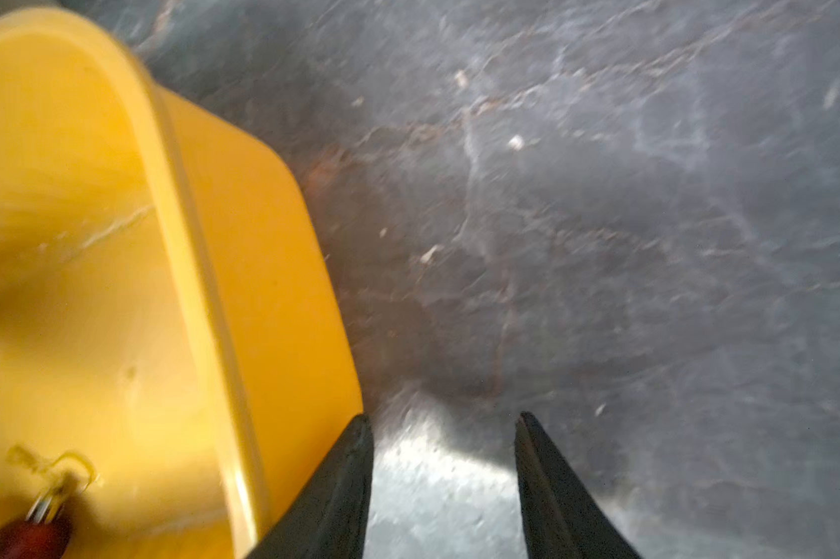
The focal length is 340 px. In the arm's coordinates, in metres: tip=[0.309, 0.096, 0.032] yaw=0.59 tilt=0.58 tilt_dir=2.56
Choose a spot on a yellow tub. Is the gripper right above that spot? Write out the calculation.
Yellow tub: at (161, 351)
Spot straight below the gripper: (465, 408)
Offset right in the image ≈ -0.136 m
Offset up in the image ≈ 0.012 m
Image right, in the arm's axes = (cos(yaw), sin(yaw)) = (cos(0.59), sin(0.59)) = (0.831, 0.556)
Image up, in the arm's axes = (-sin(yaw), cos(yaw)) = (-0.556, 0.831)
Move = offset right · image right + offset up · image up = -0.136 · (0.831, 0.556) + 0.012 · (-0.556, 0.831) = (-0.120, -0.066) m
New position = tip + move = (0.309, 0.096) + (-0.120, -0.066) = (0.189, 0.030) m
Distance to move = √((-0.120)² + (-0.066)²) = 0.137 m
Lined up (within 0.02 m)? 0.137 ≥ 0.02, so no
